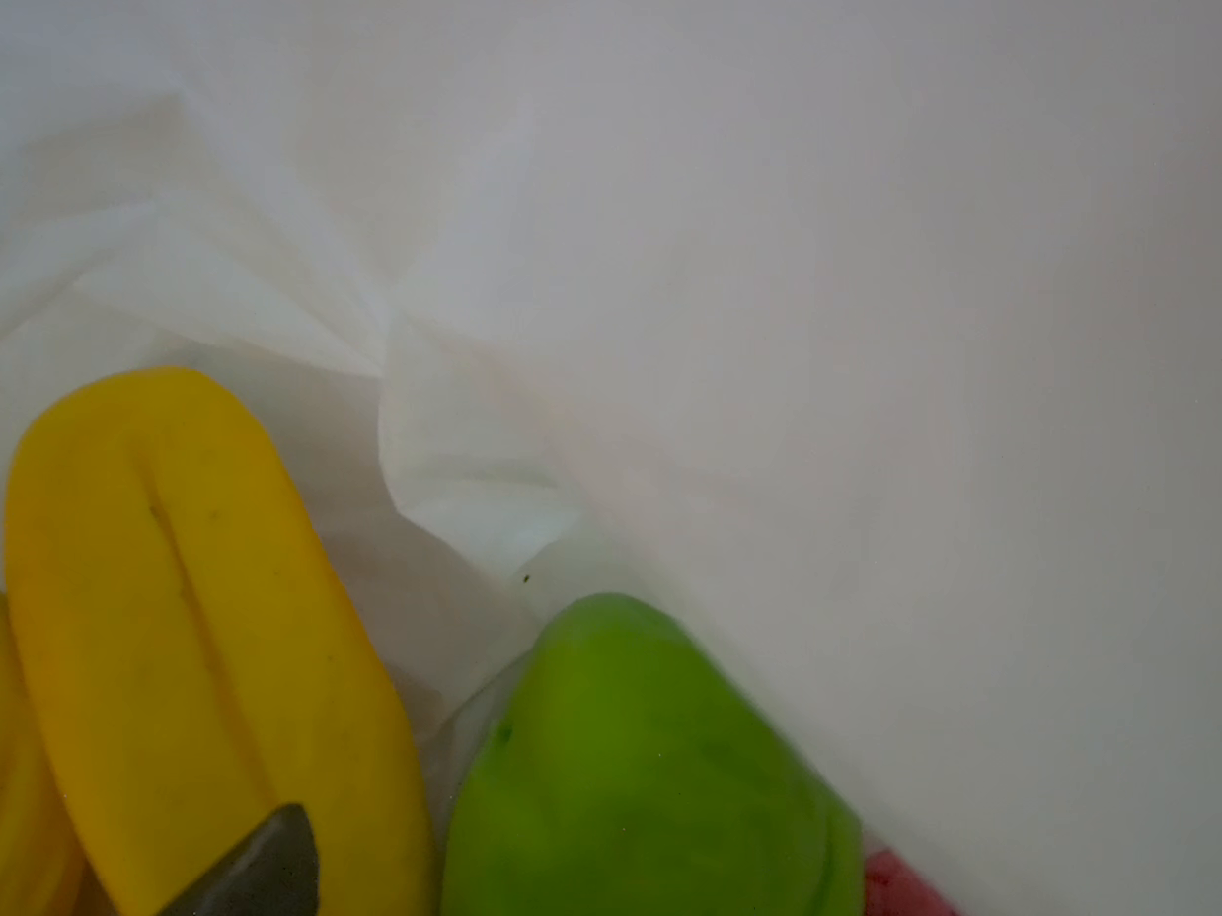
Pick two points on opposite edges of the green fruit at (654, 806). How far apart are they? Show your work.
Real size ≈ 6.8 cm
Endpoints: (453, 806), (846, 806)
Apparent size = 846 − 453 = 393 px
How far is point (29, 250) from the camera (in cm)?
17.8
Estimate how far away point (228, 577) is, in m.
0.120
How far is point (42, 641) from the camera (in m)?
0.109
